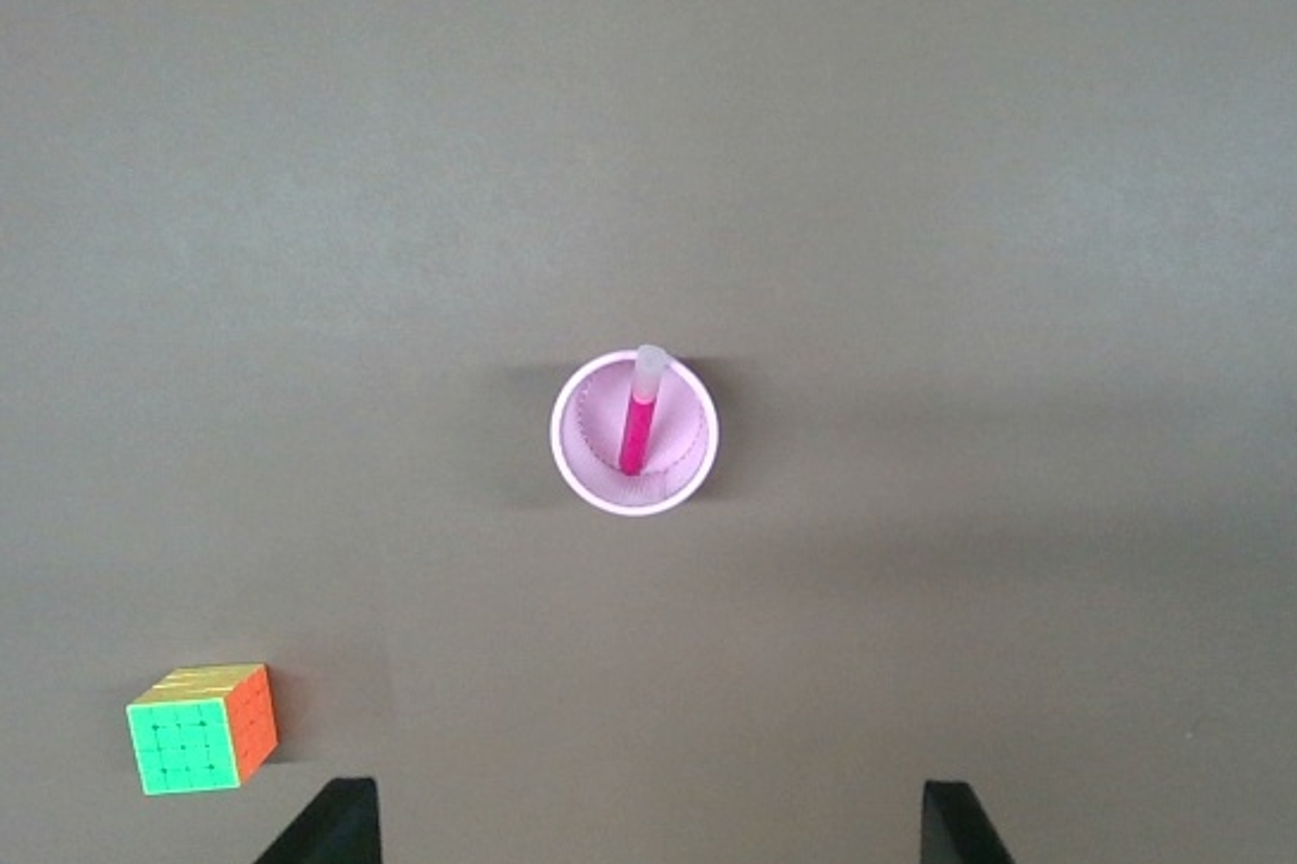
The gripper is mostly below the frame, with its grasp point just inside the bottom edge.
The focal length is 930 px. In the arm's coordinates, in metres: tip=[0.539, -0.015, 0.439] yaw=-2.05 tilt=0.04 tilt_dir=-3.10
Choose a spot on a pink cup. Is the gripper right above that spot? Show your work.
Pink cup: at (591, 479)
Going straight down, the gripper lands at: (684, 501)
Gap right in the image: about -0.053 m
Gap up in the image: about 0.022 m
Image right, in the arm's axes = (cos(yaw), sin(yaw)) = (cos(-2.05), sin(-2.05)) = (-0.461, -0.887)
Image up, in the arm's axes = (-sin(yaw), cos(yaw)) = (0.887, -0.461)
Move = gap right * image right + gap up * image up = -0.053 * (-0.461, -0.887) + 0.022 * (0.887, -0.461) = (0.044, 0.037) m
New position = tip + move = (0.539, -0.015) + (0.044, 0.037) = (0.583, 0.022) m
Distance to move = sqrt(0.044^2 + 0.037^2) = 0.057 m
Lined up (within 0.02 m)? 0.057 >= 0.02, so no
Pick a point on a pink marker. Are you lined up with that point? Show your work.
Pink marker: at (653, 360)
Going straight down, the gripper lands at: (684, 501)
Gap right in the image: about -0.013 m
Gap up in the image: about 0.090 m
Image right, in the arm's axes = (cos(yaw), sin(yaw)) = (cos(-2.05), sin(-2.05)) = (-0.461, -0.887)
Image up, in the arm's axes = (-sin(yaw), cos(yaw)) = (0.887, -0.461)
Move = gap right * image right + gap up * image up = -0.013 * (-0.461, -0.887) + 0.090 * (0.887, -0.461) = (0.086, -0.030) m
New position = tip + move = (0.539, -0.015) + (0.086, -0.030) = (0.625, -0.045) m
Distance to move = sqrt(0.086^2 + (-0.030)^2) = 0.091 m
Lined up (within 0.02 m)? 0.091 >= 0.02, so no
